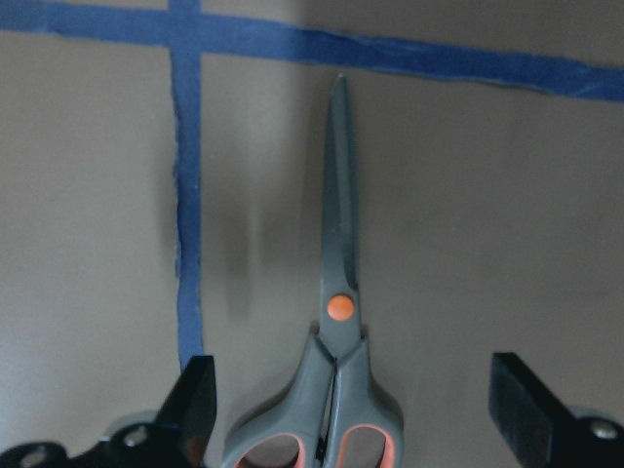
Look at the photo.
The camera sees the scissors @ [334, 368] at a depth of 18.4 cm.
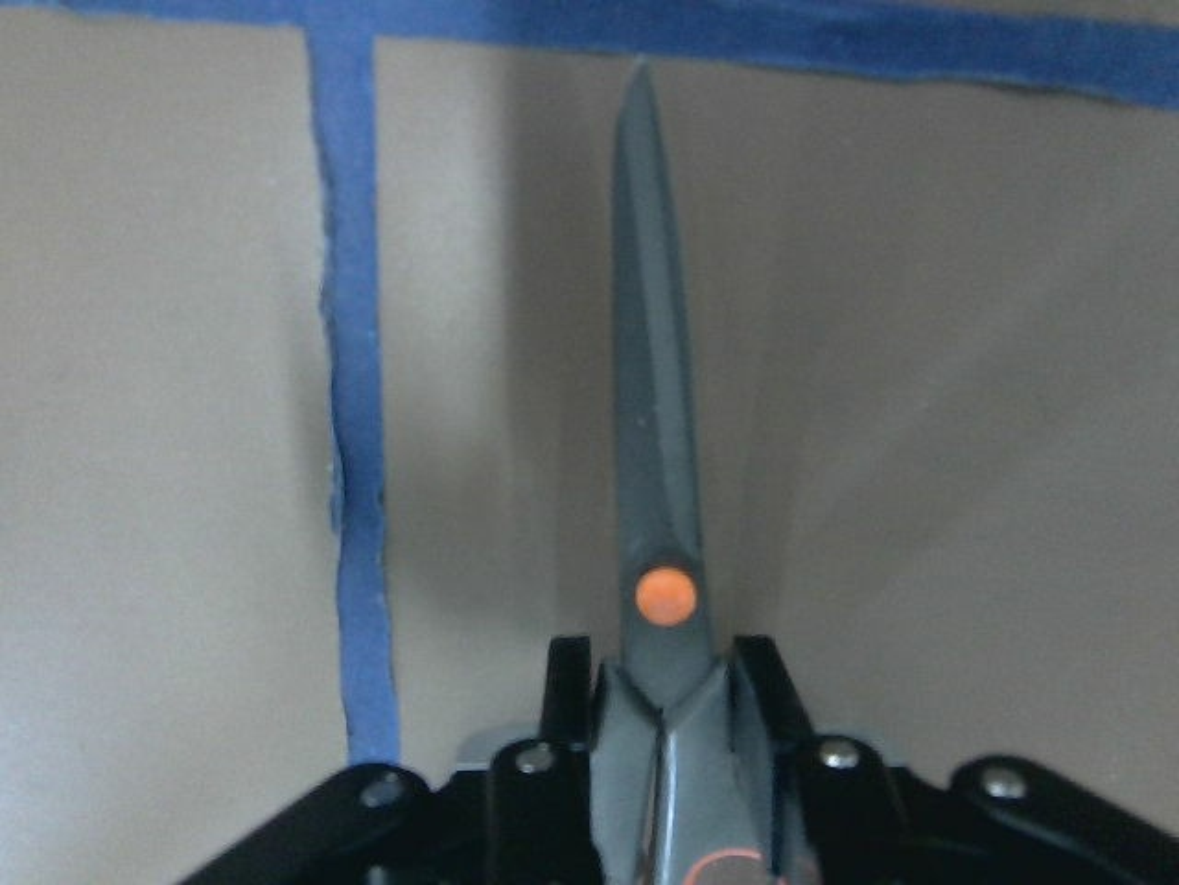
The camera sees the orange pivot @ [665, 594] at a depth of 14.4 cm.
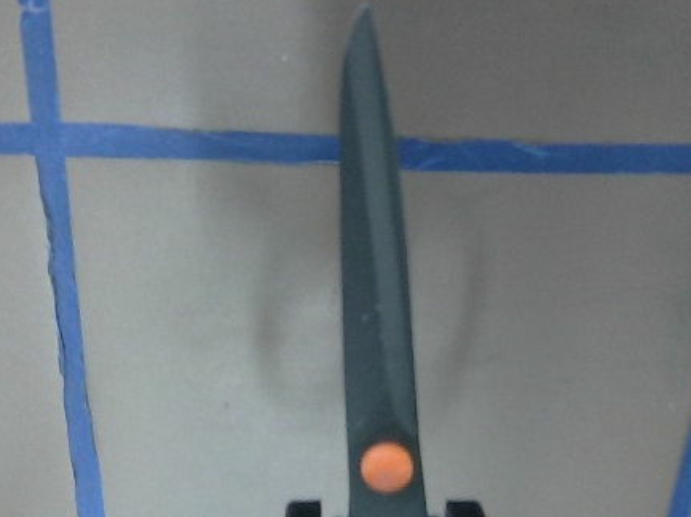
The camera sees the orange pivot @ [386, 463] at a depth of 14.6 cm.
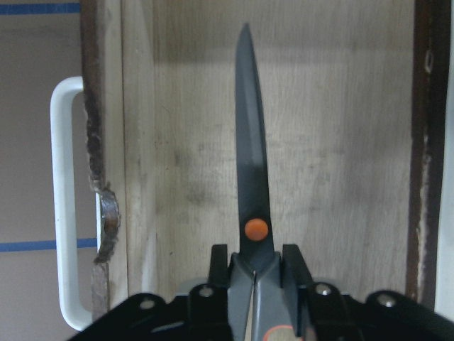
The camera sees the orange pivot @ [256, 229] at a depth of 14.1 cm.
